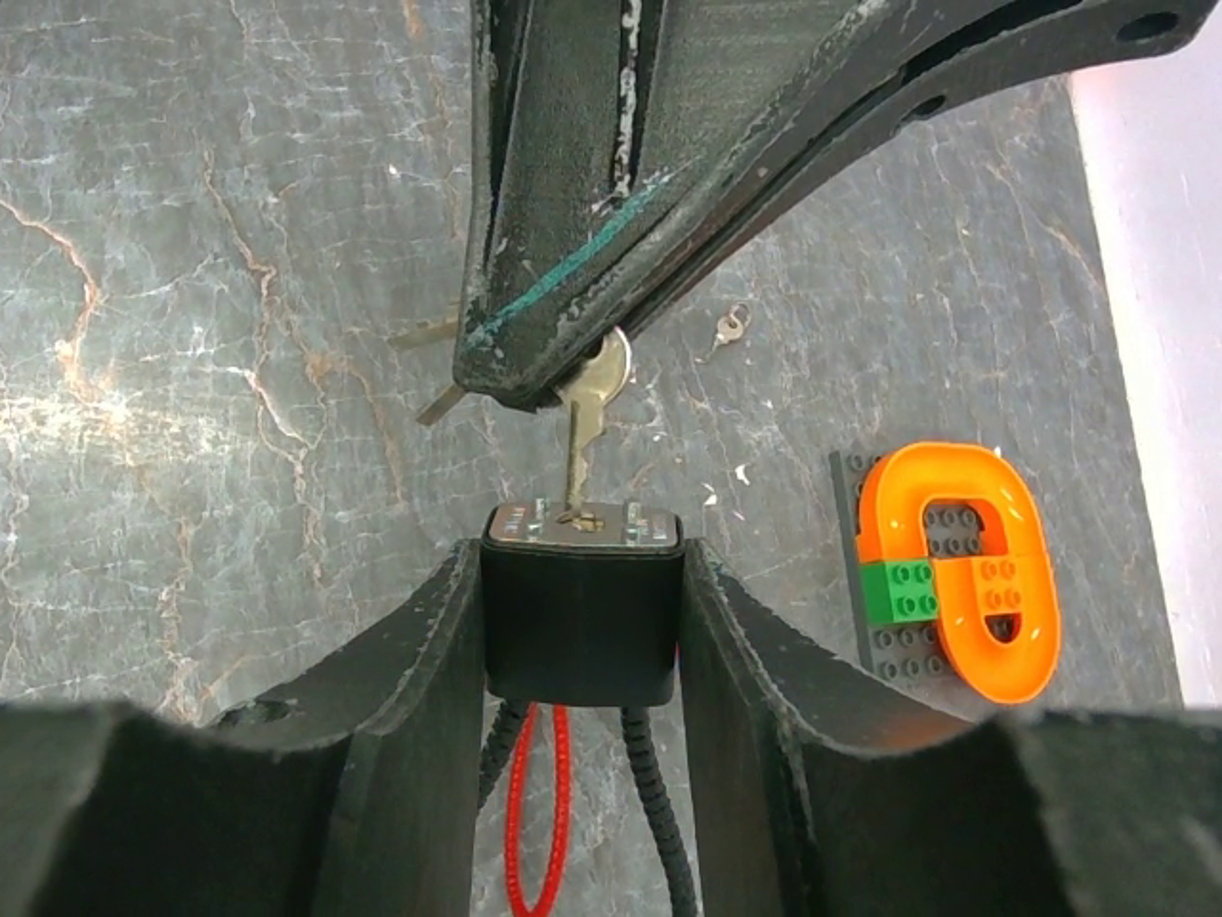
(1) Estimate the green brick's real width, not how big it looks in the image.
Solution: 3.6 centimetres
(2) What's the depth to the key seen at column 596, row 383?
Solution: 13.2 centimetres
